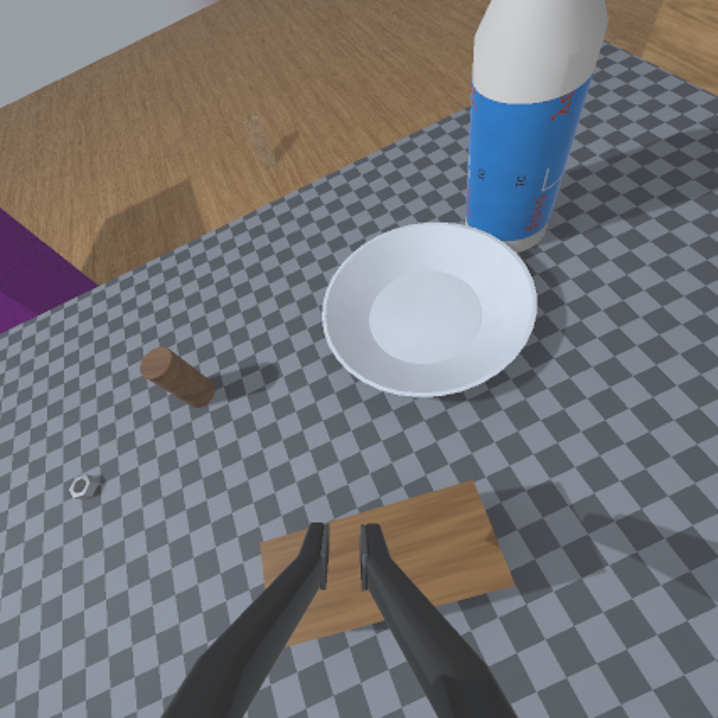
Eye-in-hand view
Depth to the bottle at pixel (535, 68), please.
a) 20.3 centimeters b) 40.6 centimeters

a) 20.3 centimeters

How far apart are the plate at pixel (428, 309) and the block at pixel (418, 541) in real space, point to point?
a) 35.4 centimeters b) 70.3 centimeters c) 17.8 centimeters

c) 17.8 centimeters

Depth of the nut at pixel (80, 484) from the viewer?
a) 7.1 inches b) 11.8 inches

b) 11.8 inches

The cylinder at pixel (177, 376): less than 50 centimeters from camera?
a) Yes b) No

a) Yes

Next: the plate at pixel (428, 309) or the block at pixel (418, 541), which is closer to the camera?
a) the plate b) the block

b) the block

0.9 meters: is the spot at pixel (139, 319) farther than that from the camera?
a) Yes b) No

b) No

